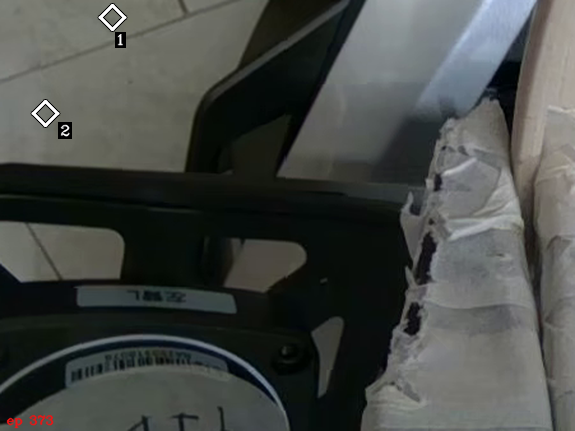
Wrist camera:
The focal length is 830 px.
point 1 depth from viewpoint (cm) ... 65.9
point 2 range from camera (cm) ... 69.0
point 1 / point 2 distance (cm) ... 9.5
